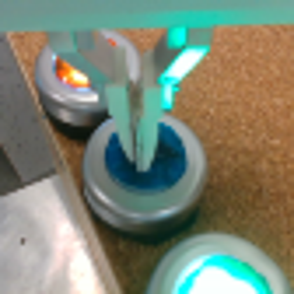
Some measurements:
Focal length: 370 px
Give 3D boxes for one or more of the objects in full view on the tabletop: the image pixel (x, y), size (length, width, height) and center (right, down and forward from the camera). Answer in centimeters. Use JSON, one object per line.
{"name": "round silver metal tin", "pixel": [145, 215], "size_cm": [6.4, 5.7, 4.3], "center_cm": [-0.1, 2.0, 20.3]}

